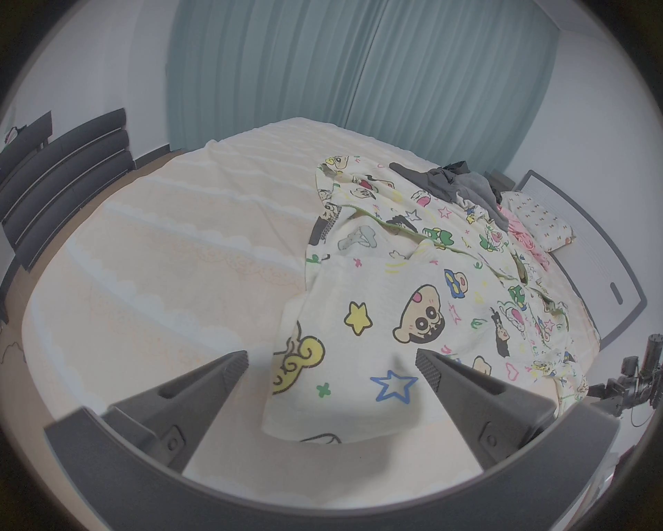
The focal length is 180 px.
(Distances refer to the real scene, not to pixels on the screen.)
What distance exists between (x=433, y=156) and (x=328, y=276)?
1769 millimetres

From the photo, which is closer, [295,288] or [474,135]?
[295,288]

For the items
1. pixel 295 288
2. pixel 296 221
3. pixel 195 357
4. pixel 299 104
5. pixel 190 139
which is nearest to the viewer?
pixel 195 357

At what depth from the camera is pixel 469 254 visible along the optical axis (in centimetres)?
21.4

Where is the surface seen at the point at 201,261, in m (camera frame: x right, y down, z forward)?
(-0.100, -0.003, 0.121)

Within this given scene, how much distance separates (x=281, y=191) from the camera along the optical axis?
225 millimetres

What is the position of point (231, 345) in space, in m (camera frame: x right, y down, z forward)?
(-0.056, 0.046, 0.089)

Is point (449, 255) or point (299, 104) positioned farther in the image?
point (299, 104)

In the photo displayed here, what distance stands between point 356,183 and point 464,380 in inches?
11.79

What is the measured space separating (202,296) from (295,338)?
0.225 feet

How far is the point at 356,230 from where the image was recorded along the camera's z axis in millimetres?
182

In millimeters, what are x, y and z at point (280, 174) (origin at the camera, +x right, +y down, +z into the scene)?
(-80, -147, 264)

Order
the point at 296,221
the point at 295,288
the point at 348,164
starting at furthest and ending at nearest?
the point at 348,164 → the point at 296,221 → the point at 295,288

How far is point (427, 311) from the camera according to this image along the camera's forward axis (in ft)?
0.429

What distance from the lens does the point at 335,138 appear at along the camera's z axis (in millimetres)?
610

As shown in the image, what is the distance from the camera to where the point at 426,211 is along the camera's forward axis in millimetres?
283

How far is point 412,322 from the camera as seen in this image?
0.121 m

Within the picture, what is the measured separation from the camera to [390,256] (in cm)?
17.1

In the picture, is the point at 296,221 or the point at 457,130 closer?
the point at 296,221

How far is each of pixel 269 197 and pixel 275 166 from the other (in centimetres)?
11.8

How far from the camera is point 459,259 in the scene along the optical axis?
0.203 metres

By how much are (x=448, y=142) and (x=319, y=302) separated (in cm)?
183.7

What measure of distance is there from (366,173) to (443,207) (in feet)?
0.528
